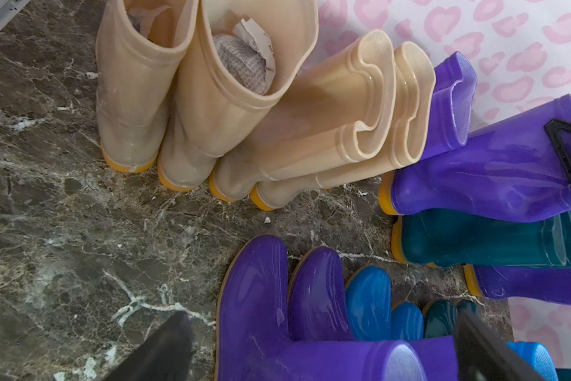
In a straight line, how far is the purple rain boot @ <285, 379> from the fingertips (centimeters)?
18.6 cm.
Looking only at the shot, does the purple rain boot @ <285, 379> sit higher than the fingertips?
No.
